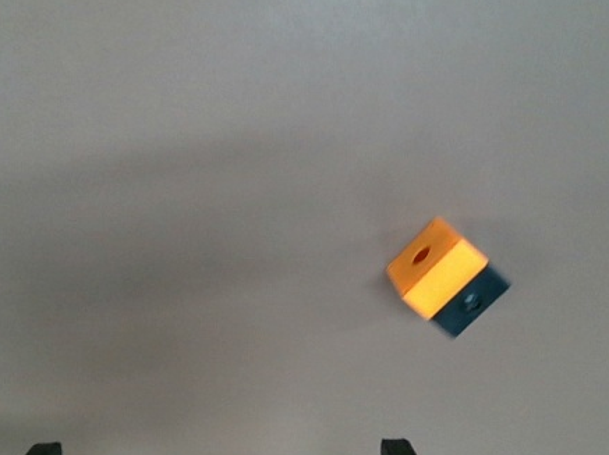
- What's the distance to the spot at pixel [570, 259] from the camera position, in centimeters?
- about 55.3 cm
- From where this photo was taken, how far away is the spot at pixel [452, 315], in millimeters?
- about 480 mm
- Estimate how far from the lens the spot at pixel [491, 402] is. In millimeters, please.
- about 597 mm
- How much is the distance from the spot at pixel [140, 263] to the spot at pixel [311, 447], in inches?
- about 11.2 in
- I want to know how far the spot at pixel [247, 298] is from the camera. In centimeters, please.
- about 54.5 cm
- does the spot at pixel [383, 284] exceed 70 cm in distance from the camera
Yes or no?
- no
